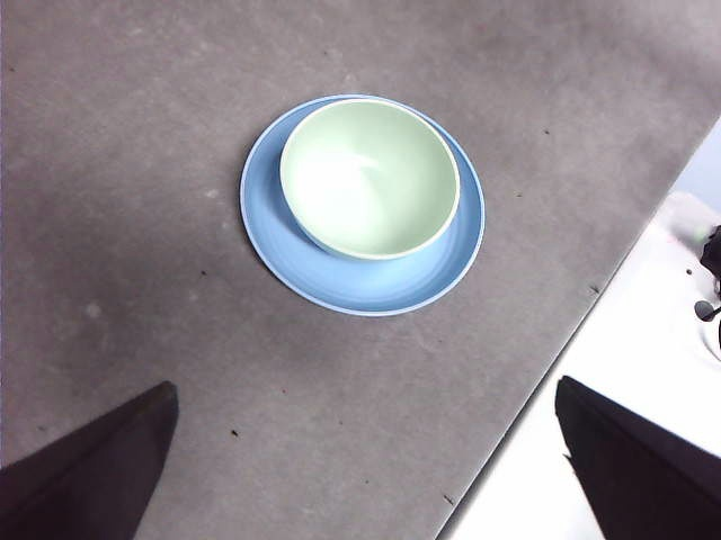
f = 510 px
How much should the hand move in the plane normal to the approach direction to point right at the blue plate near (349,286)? In the tool frame, pointing the fingers straight at the blue plate near (349,286) calls for a shift of 1.6 cm to the left and 8.4 cm down.
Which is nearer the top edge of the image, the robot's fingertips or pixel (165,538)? The robot's fingertips are closer to the top edge than pixel (165,538).
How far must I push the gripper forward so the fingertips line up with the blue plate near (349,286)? In the pointing direction, the distance still to close between the jaws and the blue plate near (349,286) is 27.3 cm.
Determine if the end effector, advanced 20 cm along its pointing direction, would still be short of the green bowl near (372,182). yes
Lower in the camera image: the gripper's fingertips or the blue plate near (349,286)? The gripper's fingertips are lower in the camera image.
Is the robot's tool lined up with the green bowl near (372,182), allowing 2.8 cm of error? yes
